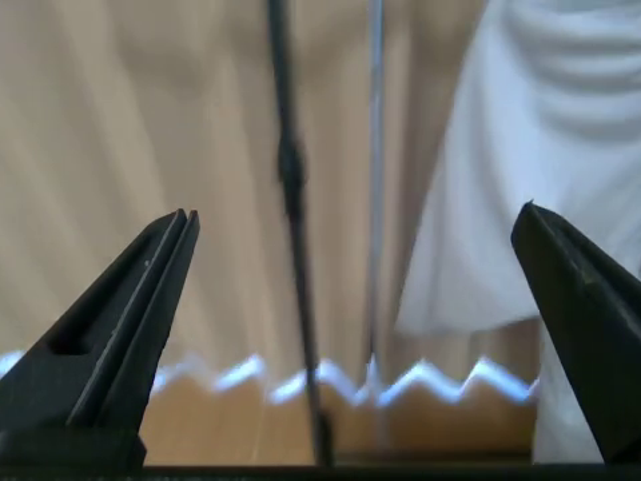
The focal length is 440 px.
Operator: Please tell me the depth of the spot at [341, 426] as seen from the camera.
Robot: 106.4 cm.
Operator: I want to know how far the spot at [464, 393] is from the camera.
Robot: 110.7 cm.
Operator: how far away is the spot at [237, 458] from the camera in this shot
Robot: 101.5 cm.
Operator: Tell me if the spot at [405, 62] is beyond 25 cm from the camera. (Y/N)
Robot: Y.
